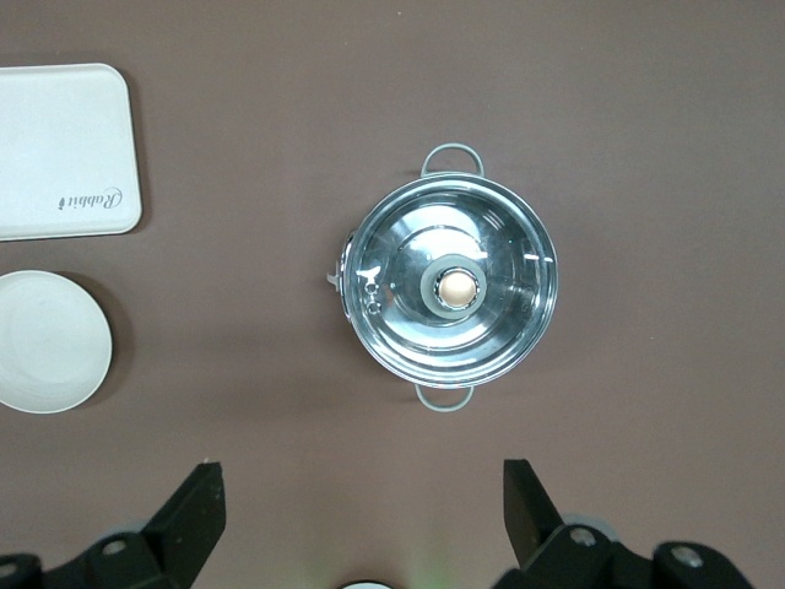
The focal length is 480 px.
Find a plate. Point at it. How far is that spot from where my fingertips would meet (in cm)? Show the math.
Where the fingertips would meet: at (364, 469), depth ~ 16.4 cm
Plate: at (55, 336), depth ~ 65.9 cm
Ahead = object depth - fingertip depth = 65.9 - 16.4 = 49.5 cm
Right of the fingertips ~ -46.5 cm
Down from the fingertips ~ -0.3 cm
Total distance = sqrt(ahead**2 + right**2 + down**2) = sqrt(49.5**2 + (-46.5)**2 + (-0.3)**2) = 67.9 cm
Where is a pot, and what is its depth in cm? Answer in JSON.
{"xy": [445, 279], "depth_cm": 47.9}
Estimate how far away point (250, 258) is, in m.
0.656
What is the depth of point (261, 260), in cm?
65.7
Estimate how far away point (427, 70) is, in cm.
63.3
